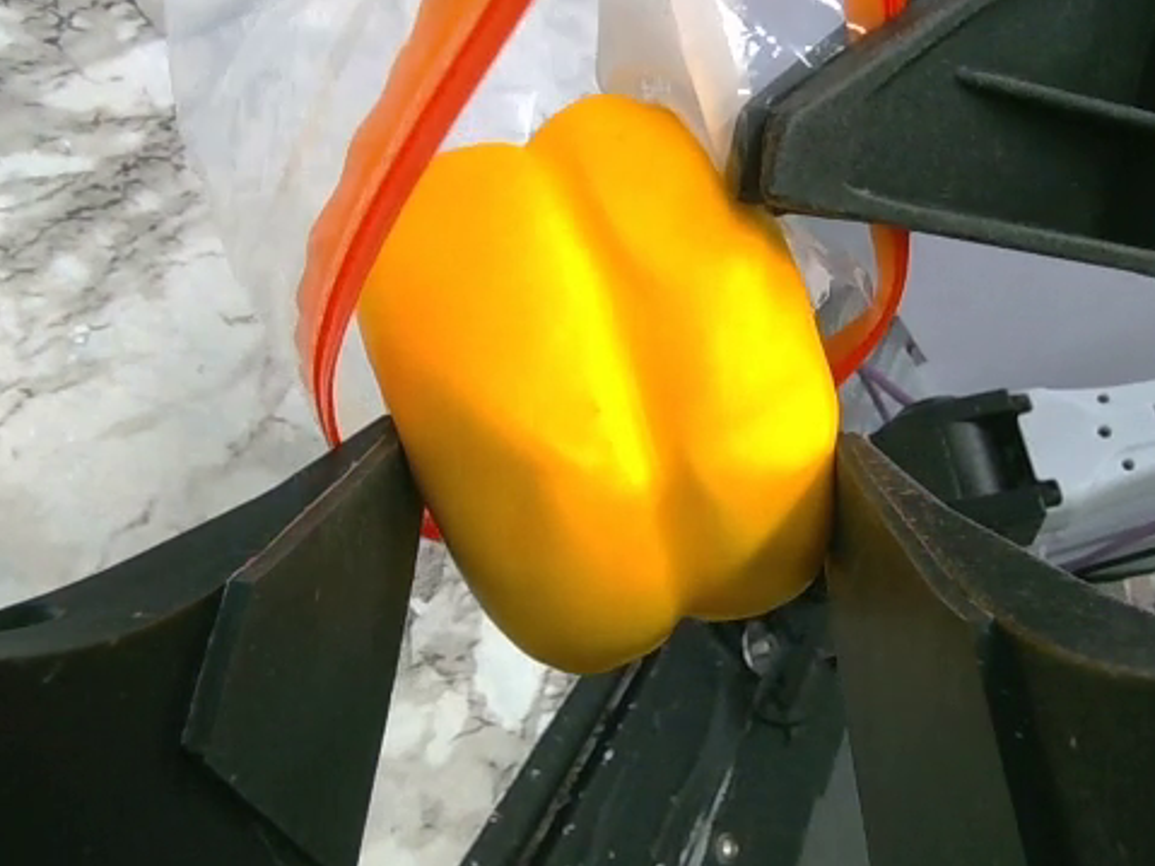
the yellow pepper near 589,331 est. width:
6 centimetres
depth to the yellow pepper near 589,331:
13 centimetres
